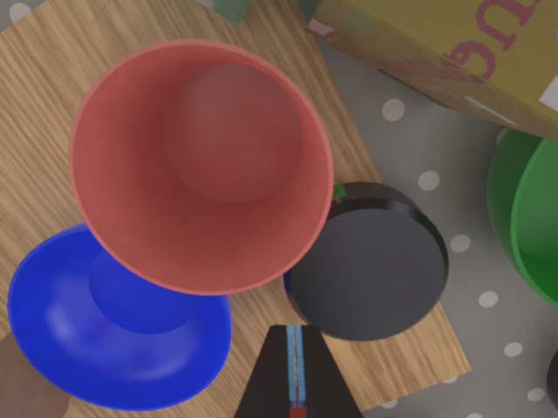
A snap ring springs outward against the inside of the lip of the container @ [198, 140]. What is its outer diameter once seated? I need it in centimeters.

9 cm

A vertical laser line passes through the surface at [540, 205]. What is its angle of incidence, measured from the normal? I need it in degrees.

0°

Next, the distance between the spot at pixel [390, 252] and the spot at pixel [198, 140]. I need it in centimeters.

11 cm

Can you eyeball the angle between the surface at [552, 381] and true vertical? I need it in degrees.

0°

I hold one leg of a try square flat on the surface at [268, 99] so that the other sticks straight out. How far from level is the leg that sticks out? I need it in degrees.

90°

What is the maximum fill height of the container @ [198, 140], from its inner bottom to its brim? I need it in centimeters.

8 cm

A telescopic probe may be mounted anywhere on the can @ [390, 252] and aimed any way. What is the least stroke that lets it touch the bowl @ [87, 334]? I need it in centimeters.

3 cm

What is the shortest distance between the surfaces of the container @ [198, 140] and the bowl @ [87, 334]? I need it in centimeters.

1 cm

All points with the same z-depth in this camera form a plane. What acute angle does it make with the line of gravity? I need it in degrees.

69°

